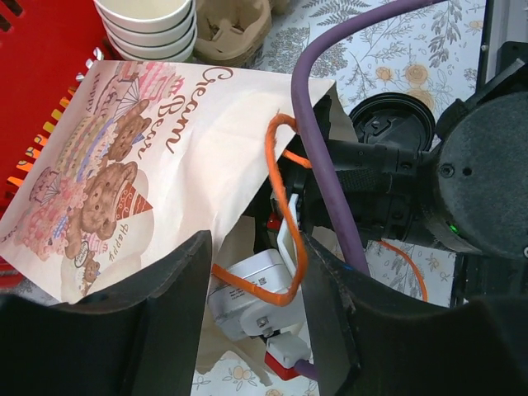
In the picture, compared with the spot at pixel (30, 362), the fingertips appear higher.
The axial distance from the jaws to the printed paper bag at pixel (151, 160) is 0.084 m.
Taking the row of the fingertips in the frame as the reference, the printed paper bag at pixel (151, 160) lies above it.
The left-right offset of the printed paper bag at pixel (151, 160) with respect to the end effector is 0.073 m to the left.
